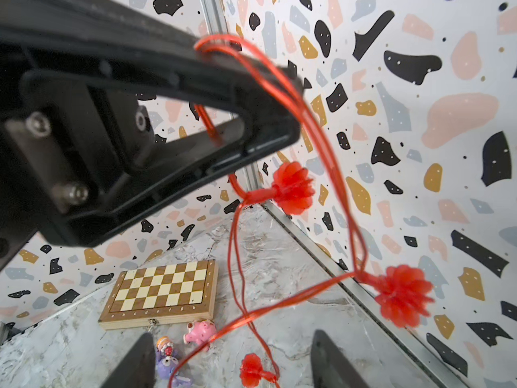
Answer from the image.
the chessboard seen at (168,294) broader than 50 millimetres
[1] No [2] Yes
[2] Yes
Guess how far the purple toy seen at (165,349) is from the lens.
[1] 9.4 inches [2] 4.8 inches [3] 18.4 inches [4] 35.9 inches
[3] 18.4 inches
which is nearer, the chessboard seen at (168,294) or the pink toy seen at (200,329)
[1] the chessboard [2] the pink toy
[2] the pink toy
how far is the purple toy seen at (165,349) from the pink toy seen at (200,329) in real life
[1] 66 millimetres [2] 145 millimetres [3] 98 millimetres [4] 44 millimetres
[1] 66 millimetres
